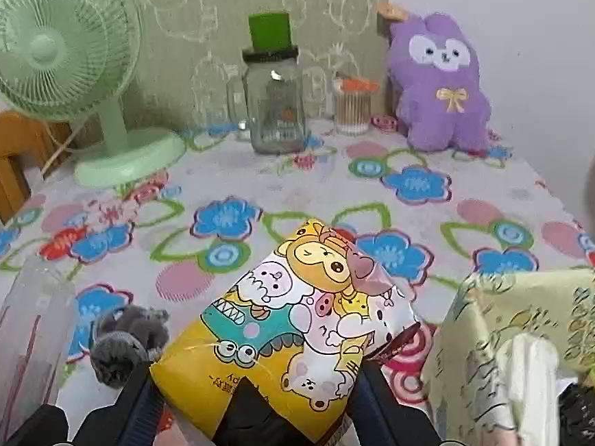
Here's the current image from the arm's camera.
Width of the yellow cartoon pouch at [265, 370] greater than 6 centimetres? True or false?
false
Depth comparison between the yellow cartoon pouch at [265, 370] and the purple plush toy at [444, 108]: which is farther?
the purple plush toy
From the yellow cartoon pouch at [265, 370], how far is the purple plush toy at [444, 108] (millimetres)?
501 millimetres
